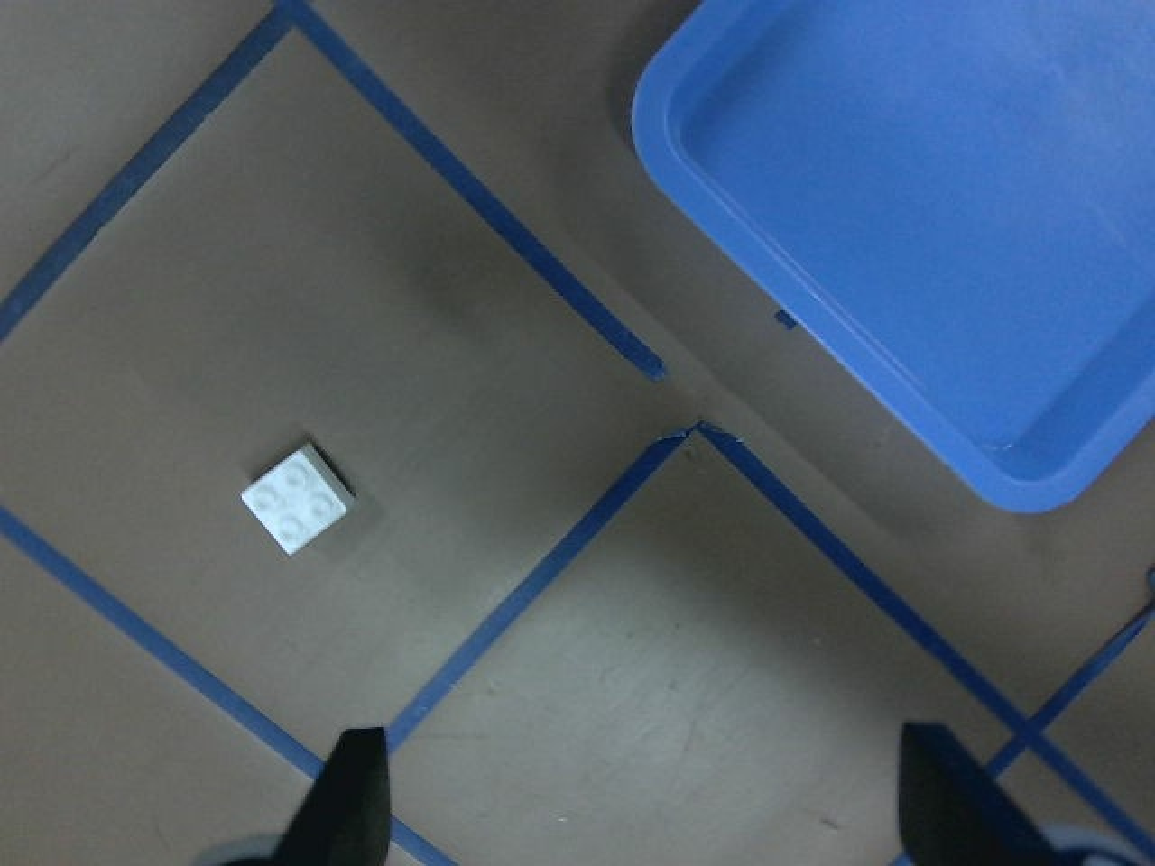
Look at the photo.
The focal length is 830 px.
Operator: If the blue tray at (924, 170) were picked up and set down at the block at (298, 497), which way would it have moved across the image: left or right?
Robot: Left
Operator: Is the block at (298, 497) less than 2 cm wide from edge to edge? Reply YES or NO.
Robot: NO
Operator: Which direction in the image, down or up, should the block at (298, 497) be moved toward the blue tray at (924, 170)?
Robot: Up
